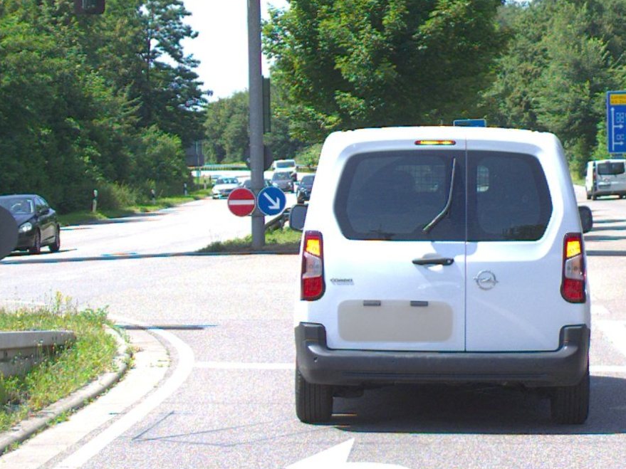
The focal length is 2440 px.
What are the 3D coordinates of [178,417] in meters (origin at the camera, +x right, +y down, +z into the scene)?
(-0.84, 1.13, 15.25)

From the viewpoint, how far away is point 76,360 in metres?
17.8

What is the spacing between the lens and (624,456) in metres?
13.3

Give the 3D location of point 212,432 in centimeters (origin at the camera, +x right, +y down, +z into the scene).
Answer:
(-59, 116, 1440)

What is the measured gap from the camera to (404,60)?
184 feet

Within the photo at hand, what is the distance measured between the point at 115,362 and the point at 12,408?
11.1 ft

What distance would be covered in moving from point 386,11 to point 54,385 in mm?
39654

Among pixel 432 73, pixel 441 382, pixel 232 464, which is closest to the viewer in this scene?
pixel 232 464

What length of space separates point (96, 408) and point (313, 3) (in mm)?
41237

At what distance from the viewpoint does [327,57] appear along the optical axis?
56600 millimetres

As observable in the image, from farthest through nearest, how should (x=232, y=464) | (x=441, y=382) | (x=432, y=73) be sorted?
(x=432, y=73) > (x=441, y=382) > (x=232, y=464)

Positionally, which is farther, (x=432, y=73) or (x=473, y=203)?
(x=432, y=73)

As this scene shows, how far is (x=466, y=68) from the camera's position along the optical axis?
5692 centimetres

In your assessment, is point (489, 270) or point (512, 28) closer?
point (489, 270)

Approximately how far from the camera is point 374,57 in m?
56.1

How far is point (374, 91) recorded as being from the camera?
56319 mm

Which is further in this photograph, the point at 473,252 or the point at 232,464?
the point at 473,252

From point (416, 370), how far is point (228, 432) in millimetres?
1197

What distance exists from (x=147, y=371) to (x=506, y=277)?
16.7 feet

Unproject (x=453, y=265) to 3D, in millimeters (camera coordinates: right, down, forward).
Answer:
(815, 177, 14162)

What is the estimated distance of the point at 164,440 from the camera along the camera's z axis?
13.9 metres

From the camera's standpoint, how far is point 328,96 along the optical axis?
57780 mm

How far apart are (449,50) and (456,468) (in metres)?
43.7
